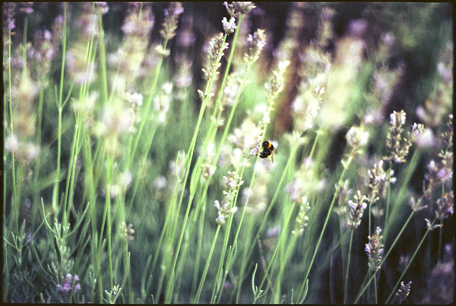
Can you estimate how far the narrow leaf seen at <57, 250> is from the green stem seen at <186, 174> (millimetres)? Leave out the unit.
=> 125
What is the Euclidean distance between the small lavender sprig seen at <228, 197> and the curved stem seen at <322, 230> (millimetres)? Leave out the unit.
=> 95
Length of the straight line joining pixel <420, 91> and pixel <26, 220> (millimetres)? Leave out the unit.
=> 414
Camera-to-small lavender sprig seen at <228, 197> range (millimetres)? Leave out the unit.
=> 278
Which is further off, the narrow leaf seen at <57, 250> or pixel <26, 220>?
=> pixel <26, 220>
